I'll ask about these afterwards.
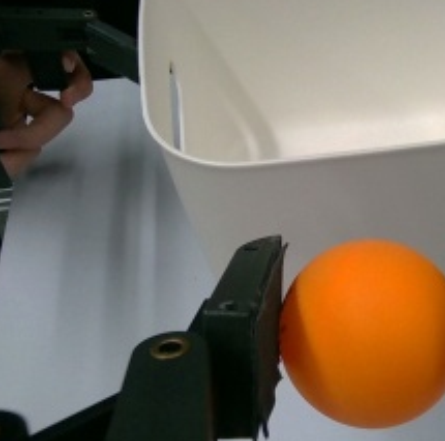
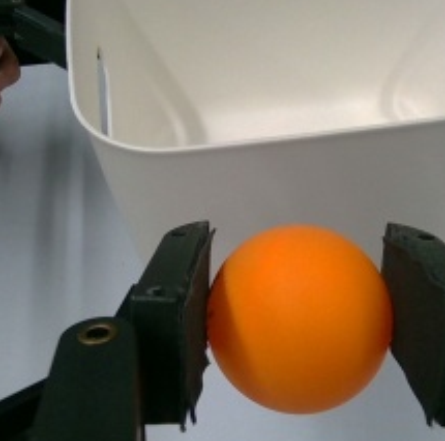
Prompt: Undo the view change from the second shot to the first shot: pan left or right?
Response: right

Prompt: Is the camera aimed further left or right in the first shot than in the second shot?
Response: left

